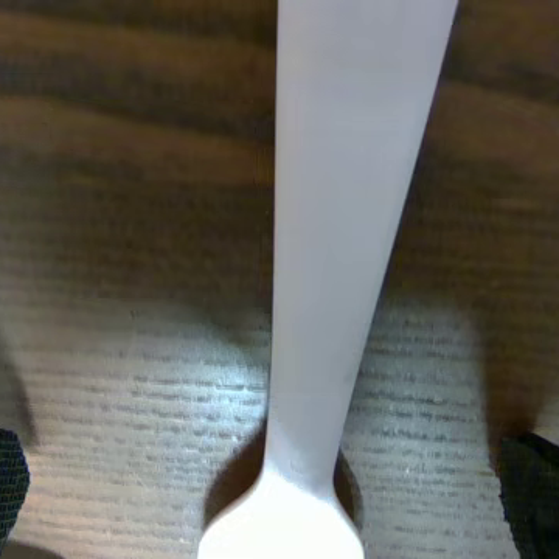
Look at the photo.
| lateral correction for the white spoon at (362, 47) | right |
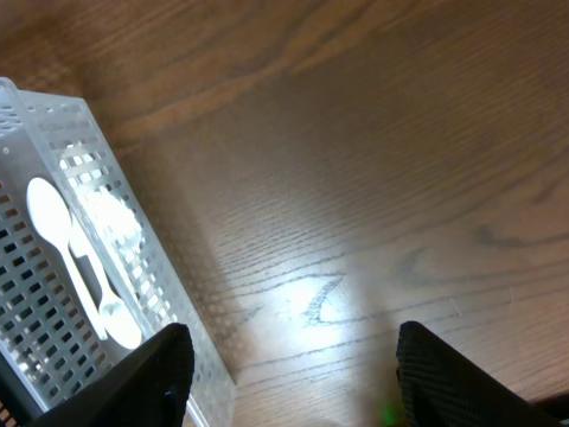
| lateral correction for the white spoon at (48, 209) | left |
